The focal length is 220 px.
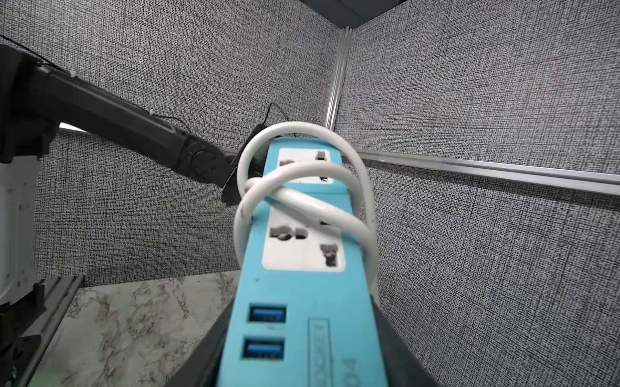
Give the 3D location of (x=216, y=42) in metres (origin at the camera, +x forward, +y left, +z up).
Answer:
(0.708, 0.282, 0.446)

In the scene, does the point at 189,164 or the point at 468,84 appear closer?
the point at 189,164

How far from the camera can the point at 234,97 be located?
76.2cm

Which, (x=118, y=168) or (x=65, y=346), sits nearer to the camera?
(x=65, y=346)

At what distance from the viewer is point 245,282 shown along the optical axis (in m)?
0.08

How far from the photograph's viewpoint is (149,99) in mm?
646

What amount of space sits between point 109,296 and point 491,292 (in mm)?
932

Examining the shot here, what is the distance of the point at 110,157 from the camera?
2.030ft

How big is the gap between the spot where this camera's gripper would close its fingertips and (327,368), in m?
0.03

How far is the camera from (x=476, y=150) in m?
0.52

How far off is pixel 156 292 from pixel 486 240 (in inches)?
34.18

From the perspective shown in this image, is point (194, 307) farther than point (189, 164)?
Yes

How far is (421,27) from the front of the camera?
0.65 meters

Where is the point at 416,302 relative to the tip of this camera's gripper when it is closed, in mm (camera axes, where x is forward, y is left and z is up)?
(517, -317, -250)

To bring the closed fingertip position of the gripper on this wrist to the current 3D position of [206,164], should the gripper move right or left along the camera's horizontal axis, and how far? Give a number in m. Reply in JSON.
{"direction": "left", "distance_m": 0.154}

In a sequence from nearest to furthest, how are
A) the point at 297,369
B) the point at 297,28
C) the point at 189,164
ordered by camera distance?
the point at 297,369 → the point at 189,164 → the point at 297,28

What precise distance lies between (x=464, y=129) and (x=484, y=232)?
23.7cm

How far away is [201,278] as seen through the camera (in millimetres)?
731

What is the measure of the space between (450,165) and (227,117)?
69.4 cm

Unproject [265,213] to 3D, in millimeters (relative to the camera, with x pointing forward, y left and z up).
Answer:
(102, 17, -11)

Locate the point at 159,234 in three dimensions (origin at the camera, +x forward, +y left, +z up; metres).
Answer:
(0.716, 0.475, -0.143)

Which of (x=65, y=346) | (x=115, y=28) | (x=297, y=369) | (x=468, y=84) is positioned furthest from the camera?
(x=115, y=28)

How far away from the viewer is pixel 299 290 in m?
0.08

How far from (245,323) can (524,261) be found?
1.956ft

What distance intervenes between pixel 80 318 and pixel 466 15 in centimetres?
115.3

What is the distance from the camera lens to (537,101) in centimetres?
43.2

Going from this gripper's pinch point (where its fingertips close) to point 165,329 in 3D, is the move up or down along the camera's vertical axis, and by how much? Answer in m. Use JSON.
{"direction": "down", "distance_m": 0.261}
